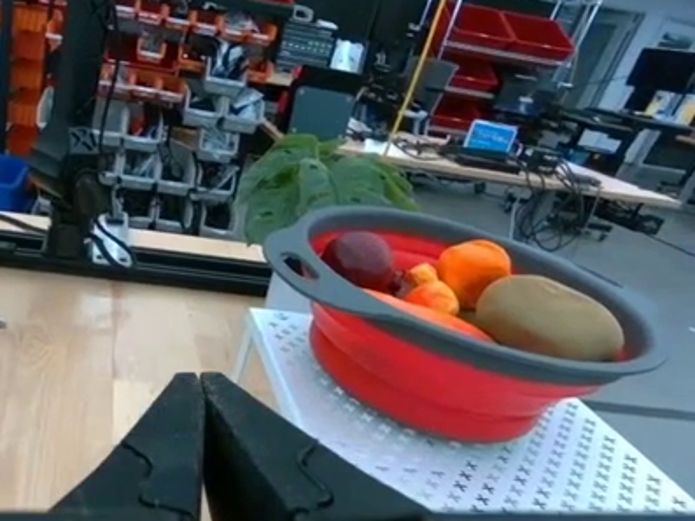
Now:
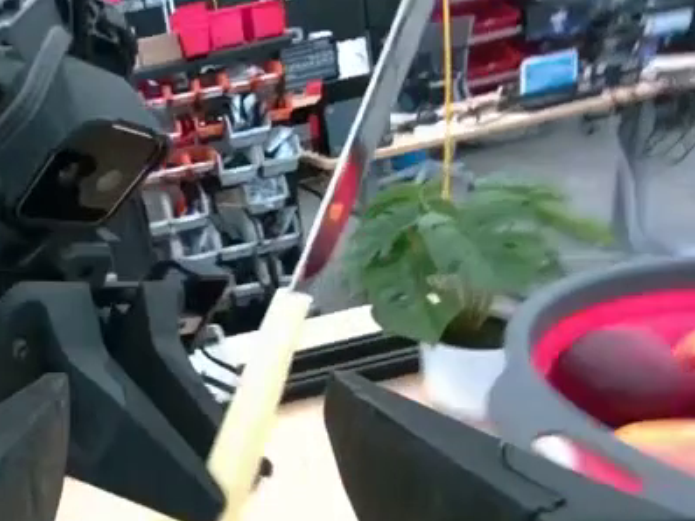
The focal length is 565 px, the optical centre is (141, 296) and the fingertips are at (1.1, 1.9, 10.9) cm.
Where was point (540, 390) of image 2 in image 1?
[307, 252]
